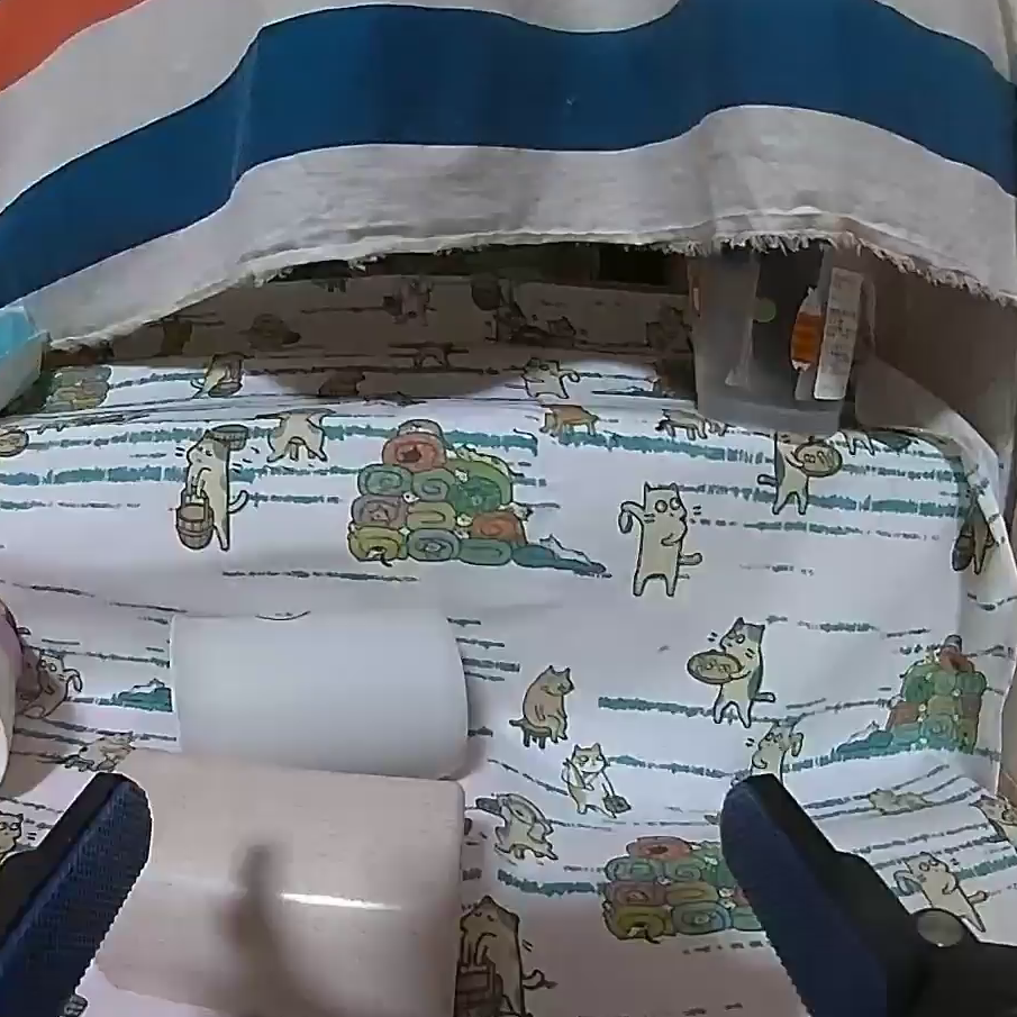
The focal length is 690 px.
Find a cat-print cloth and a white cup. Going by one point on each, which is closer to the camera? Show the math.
Cat-print cloth: pixel (677, 604), depth: about 30.4 cm
White cup: pixel (321, 690), depth: about 24.8 cm
Depths: 24.8 < 30.4
Answer: white cup
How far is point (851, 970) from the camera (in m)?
0.06
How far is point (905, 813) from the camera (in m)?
0.26
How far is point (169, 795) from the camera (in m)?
0.17
